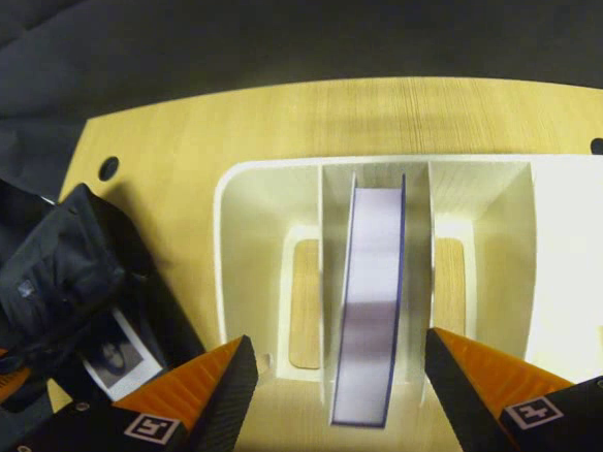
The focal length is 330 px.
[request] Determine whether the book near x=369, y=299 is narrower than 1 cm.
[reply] No.
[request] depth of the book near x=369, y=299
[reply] 164 mm.
